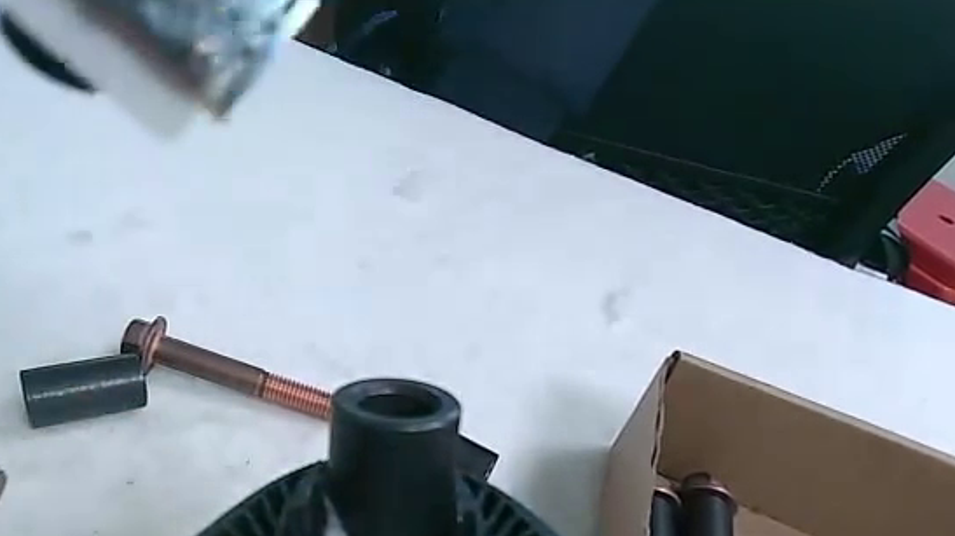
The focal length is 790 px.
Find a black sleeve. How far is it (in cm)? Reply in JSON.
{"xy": [395, 458], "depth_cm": 11.6}
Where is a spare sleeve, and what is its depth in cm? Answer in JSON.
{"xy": [82, 388], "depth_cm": 23.6}
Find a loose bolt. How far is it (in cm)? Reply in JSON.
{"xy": [217, 367], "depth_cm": 26.1}
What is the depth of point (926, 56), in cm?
55.4
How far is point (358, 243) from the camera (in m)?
0.33
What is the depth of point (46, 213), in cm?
30.2
